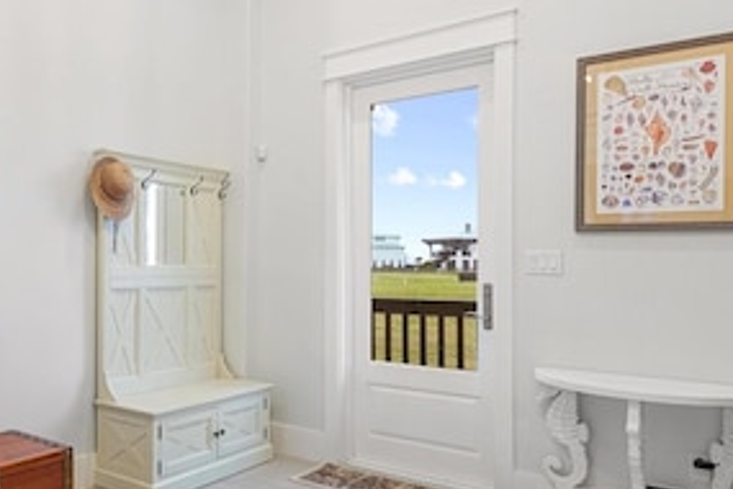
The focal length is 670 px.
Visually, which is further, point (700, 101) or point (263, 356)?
point (263, 356)

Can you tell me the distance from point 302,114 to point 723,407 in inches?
104

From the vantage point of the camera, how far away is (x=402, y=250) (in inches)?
166

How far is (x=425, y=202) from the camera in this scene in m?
4.14

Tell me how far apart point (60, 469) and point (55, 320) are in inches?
34.2

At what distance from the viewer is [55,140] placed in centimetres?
323

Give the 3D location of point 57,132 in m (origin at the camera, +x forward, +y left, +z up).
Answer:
(3.25, 1.62, 0.60)

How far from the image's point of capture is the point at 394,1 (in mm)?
4121

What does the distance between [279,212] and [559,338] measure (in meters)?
1.81

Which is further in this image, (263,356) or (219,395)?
(263,356)

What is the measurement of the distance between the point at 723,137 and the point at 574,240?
72 centimetres

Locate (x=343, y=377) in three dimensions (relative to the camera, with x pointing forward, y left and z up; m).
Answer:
(4.26, 0.18, -0.83)

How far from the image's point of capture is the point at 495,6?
3857mm

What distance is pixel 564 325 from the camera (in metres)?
3.68

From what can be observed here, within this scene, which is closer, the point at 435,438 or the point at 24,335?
the point at 24,335

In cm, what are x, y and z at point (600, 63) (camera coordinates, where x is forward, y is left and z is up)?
(362, -104, 86)

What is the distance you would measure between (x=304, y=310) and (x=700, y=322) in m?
2.03

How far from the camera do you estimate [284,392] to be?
14.4 feet

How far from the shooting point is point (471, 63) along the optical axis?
401cm

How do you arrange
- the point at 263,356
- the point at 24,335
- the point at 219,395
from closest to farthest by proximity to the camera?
1. the point at 24,335
2. the point at 219,395
3. the point at 263,356

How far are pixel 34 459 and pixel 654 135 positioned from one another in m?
3.13

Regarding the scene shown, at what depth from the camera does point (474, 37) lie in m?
3.89

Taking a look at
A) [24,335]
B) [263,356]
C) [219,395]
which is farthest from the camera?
[263,356]
